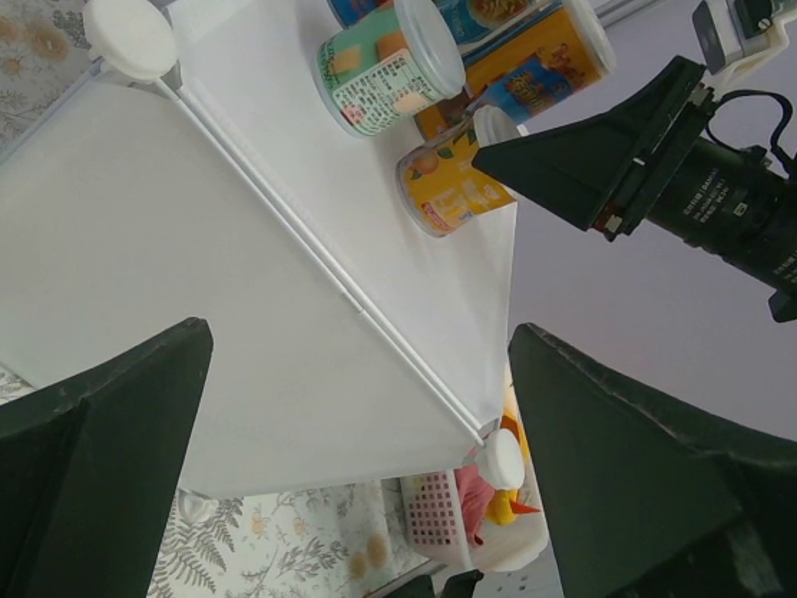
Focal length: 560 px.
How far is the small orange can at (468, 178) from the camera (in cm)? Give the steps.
Actual size ≈ 5.7 cm
Edges: (441, 135), (488, 211)
Size in the image = √((488 - 441)² + (211 - 135)²) = 89 px
Distance from the camera = focal length · actual size / size in the image = 560 · 5.7 / 89 = 35.9 cm
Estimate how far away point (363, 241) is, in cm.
30.3
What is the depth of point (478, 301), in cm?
39.7
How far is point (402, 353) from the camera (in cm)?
29.6
